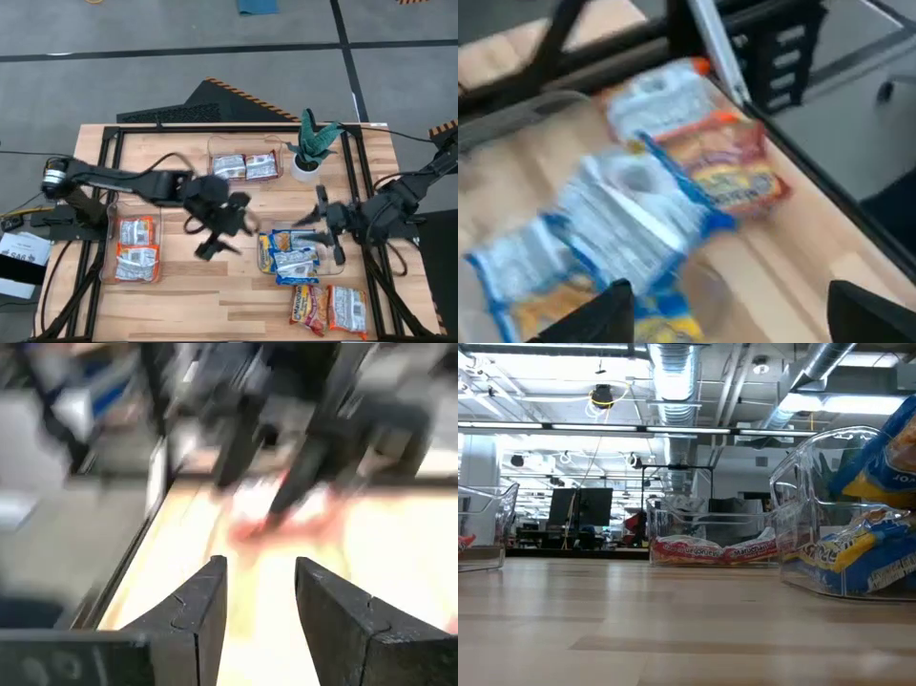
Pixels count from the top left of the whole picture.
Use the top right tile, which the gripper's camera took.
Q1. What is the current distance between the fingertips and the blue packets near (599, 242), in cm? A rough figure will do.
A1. 23

